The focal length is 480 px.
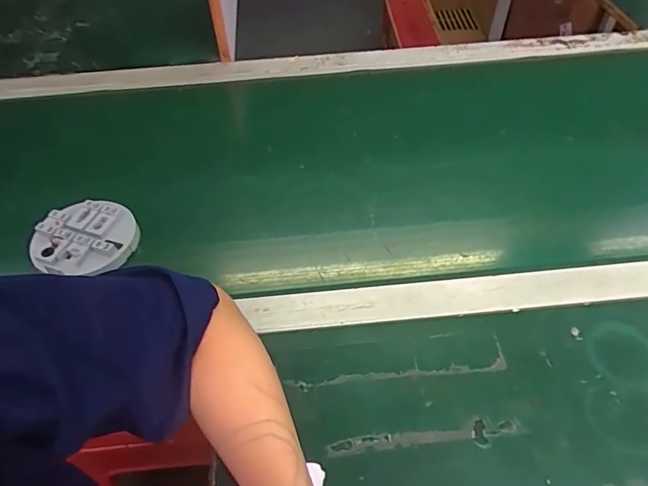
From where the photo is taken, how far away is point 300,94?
2.417 feet

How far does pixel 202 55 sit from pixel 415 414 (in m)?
0.607

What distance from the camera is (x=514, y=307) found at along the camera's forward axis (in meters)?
0.434

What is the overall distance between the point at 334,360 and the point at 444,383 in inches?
3.62

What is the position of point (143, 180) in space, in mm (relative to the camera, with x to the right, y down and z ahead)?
(-278, -96, 740)

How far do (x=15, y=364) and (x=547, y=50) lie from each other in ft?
2.606

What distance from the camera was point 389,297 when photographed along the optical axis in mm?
445

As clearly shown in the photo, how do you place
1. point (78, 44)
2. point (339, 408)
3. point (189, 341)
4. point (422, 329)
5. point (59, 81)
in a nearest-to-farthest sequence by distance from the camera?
point (189, 341) < point (339, 408) < point (422, 329) < point (59, 81) < point (78, 44)

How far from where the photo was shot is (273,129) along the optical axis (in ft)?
2.453

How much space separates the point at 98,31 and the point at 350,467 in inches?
31.68

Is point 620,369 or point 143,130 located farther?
point 143,130

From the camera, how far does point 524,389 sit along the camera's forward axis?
388mm

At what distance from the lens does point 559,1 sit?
1565mm

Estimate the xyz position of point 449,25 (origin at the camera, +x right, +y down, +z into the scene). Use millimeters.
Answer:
(479, -827, 1830)

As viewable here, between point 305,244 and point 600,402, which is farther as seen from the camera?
point 305,244

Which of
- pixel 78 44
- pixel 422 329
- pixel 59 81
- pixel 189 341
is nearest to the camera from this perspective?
pixel 189 341

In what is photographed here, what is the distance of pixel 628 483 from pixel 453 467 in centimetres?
12.3

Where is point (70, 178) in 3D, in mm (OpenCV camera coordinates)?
(-384, -98, 728)

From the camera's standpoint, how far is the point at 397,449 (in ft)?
1.180

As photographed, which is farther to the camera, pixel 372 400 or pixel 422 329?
pixel 422 329

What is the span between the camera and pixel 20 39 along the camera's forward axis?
785mm

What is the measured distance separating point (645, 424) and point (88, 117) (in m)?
0.790

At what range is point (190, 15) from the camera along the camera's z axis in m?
0.761
